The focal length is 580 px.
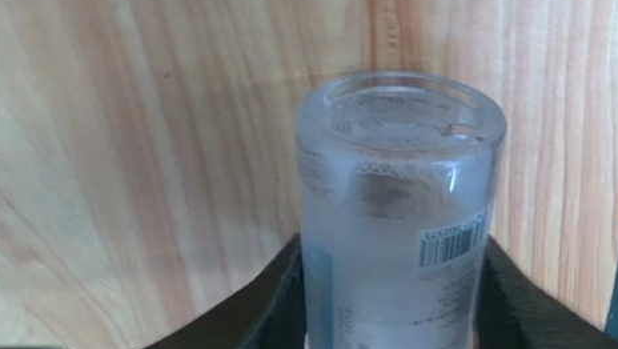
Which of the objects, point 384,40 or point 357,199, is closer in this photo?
point 357,199

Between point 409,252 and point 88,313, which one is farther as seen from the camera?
point 88,313

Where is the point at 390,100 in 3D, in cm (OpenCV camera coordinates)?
(1.6, -1.4, 11.2)

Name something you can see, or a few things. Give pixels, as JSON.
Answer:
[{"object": "clear bottle", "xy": [398, 185]}]

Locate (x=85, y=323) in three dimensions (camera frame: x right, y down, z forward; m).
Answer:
(-0.061, 0.041, 0.170)

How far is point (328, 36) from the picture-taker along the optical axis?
12.3 centimetres

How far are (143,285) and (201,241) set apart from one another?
0.022m

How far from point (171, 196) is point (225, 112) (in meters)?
0.027

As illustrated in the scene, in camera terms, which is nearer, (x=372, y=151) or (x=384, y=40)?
(x=372, y=151)

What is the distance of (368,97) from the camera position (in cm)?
11.3

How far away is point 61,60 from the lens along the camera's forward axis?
0.129 m

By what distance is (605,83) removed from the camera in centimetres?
12.5

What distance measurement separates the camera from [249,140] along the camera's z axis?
137 millimetres

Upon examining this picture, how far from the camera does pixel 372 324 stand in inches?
4.46

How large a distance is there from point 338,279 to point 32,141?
0.077 meters

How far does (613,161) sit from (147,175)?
11.5cm

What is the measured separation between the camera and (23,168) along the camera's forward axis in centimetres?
14.3

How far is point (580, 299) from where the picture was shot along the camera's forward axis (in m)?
0.161
